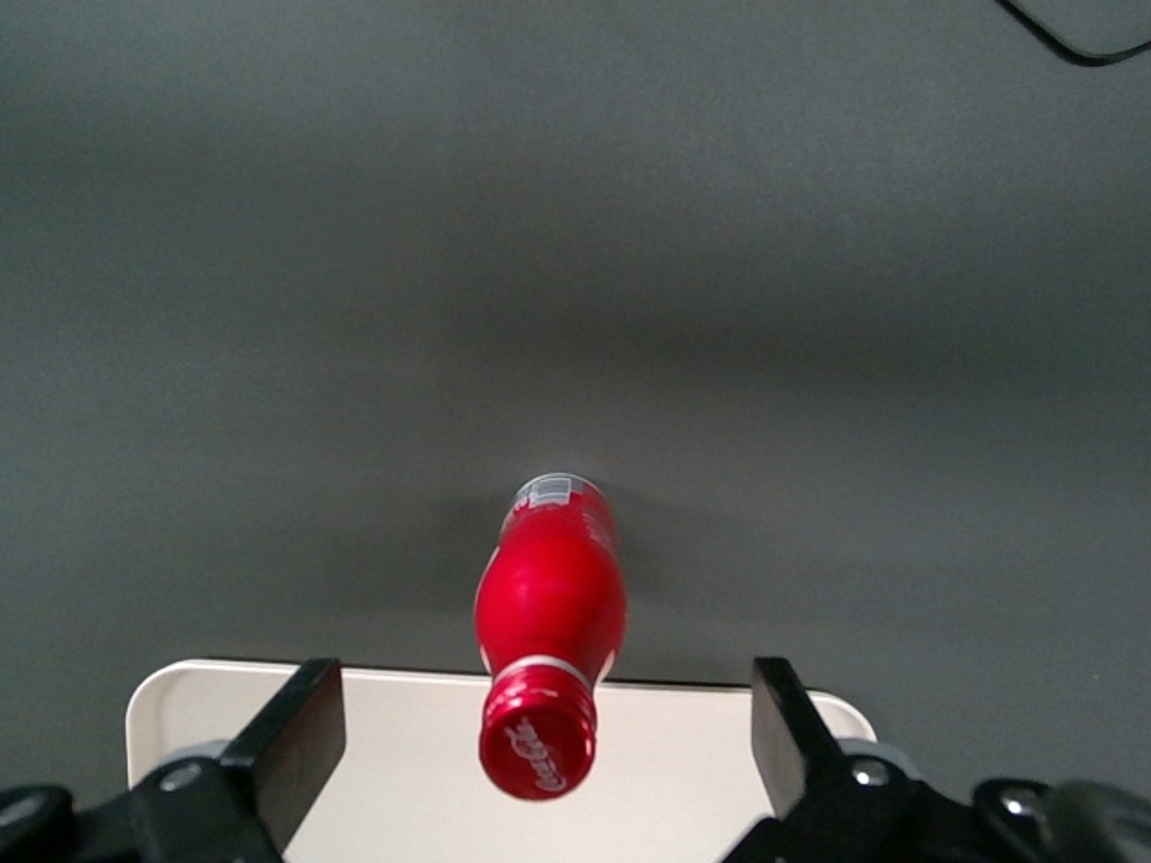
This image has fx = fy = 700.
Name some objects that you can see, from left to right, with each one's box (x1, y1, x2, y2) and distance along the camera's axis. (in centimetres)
- white tray: [126, 660, 876, 863], 36.1 cm
- red bottle: [475, 475, 626, 800], 20.2 cm

